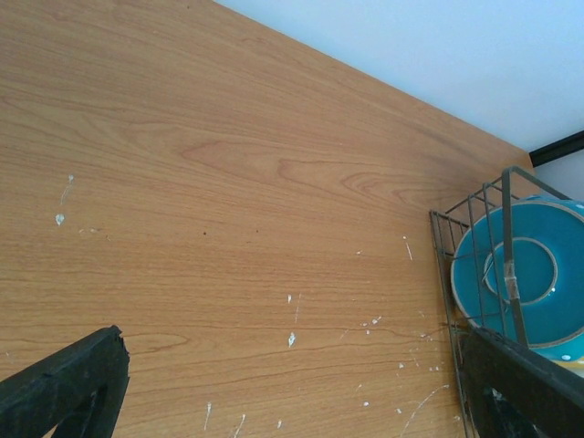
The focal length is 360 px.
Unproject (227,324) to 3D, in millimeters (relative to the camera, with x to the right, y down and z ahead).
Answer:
(-53, 90, 308)

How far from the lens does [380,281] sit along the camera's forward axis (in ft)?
1.40

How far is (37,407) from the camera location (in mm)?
64

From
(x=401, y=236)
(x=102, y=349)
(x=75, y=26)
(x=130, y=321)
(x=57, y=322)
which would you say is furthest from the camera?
(x=401, y=236)

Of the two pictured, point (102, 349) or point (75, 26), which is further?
point (75, 26)

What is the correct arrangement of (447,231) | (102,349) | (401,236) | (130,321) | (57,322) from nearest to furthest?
(102,349), (57,322), (130,321), (401,236), (447,231)

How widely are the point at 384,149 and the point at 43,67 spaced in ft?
1.32

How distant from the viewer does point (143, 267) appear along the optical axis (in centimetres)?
28.4

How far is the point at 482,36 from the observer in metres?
0.50

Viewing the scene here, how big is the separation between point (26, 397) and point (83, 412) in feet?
0.08

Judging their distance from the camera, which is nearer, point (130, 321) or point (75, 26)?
point (130, 321)

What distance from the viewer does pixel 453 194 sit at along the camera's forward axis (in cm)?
57.5

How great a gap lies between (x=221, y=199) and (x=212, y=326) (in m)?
0.12

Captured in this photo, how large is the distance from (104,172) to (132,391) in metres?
0.17

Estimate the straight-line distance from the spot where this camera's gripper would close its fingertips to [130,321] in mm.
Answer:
214

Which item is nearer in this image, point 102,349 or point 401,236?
point 102,349

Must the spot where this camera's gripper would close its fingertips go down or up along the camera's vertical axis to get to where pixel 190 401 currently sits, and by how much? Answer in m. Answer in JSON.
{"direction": "down", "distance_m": 0.104}

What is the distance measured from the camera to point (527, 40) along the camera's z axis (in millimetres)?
510

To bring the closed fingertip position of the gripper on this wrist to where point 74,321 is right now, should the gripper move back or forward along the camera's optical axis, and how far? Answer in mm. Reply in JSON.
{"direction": "forward", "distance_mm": 153}

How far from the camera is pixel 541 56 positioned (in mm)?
541

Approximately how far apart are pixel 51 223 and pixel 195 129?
152 mm

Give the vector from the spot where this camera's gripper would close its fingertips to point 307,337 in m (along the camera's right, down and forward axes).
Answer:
(0.016, 0.079, 0.252)

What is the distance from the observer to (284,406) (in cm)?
31.3

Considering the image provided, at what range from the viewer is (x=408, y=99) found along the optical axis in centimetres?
58.8

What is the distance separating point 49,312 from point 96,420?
0.658ft

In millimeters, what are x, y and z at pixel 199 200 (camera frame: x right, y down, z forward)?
(-82, -18, 328)

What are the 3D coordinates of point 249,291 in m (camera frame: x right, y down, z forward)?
(-0.036, 0.065, 0.328)
